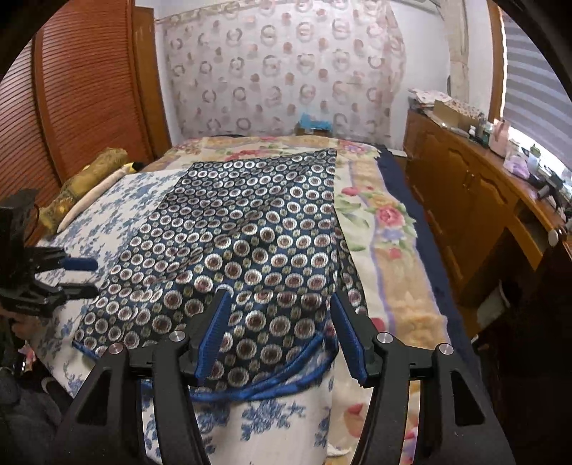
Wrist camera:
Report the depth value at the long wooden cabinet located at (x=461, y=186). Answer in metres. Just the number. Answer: 0.916
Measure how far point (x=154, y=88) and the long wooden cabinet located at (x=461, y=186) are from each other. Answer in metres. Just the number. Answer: 2.592
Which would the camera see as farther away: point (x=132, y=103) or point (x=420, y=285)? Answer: point (x=132, y=103)
